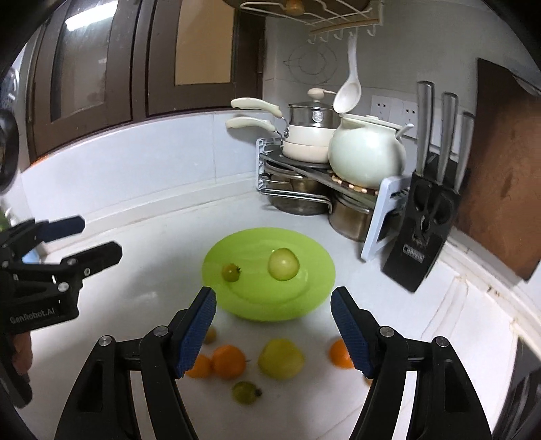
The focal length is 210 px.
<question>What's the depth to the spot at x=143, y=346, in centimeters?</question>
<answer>About 6.1cm.</answer>
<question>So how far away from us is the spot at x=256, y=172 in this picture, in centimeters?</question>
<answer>About 59.3cm.</answer>
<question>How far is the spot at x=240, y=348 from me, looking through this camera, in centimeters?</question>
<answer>About 23.1cm.</answer>
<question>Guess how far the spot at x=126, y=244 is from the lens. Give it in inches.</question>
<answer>About 15.3in.</answer>
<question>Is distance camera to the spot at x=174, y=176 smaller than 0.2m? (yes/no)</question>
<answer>No.</answer>
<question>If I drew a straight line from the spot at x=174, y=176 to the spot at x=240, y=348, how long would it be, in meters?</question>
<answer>About 0.452m.</answer>
